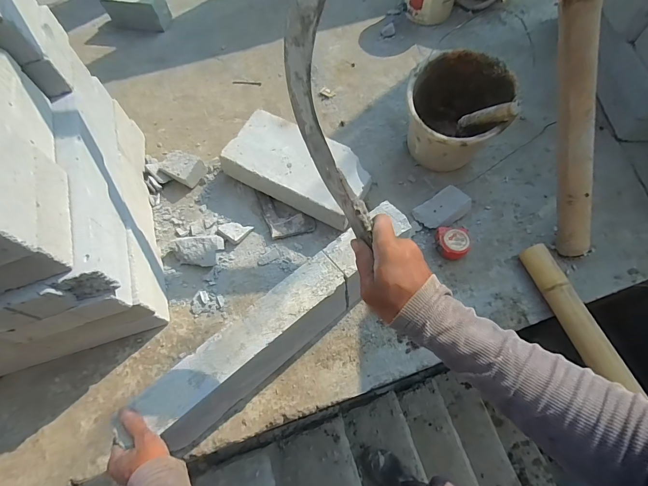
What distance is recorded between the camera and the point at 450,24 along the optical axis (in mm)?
1225

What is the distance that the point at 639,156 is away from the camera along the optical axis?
0.927 meters

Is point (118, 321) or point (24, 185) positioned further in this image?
point (118, 321)

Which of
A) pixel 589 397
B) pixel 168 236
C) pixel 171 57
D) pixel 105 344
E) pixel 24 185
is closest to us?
pixel 589 397

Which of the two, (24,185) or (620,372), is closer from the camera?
(24,185)

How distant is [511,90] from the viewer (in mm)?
836

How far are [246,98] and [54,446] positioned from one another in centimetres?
102.2

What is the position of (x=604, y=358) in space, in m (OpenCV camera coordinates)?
(0.557, 0.230, 0.667)

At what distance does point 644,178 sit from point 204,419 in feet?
4.040

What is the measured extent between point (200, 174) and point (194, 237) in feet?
0.680

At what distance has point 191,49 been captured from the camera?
1246 millimetres

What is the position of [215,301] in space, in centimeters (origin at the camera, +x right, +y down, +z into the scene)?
(-25.7, 13.8, 79.1)

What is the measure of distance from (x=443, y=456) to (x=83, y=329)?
1.419m

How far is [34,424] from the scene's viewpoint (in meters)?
0.695

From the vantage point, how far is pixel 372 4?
1.343 meters

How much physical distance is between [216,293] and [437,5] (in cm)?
121.0

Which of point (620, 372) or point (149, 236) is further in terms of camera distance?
point (149, 236)

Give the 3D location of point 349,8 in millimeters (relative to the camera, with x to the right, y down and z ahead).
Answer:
(99, -913, 1307)

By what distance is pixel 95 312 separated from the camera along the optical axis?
614mm

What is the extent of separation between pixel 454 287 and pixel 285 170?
0.504 metres

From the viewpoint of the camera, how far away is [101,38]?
1.308 meters

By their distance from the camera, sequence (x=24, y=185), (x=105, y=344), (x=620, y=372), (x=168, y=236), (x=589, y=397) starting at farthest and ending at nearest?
(x=168, y=236), (x=105, y=344), (x=620, y=372), (x=24, y=185), (x=589, y=397)

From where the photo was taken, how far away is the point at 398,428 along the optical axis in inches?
49.40
